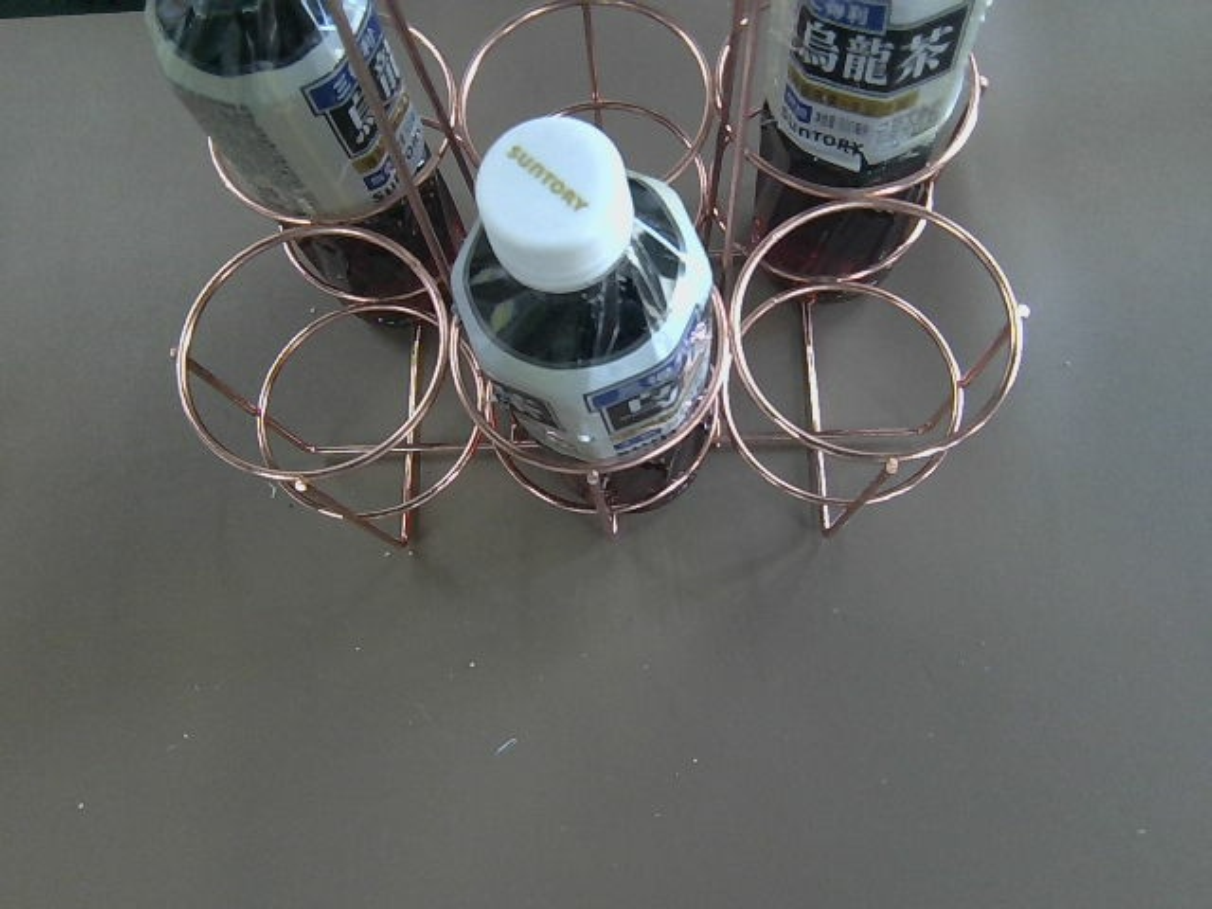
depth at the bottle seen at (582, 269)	7.0 in
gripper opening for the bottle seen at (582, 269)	2.3 in
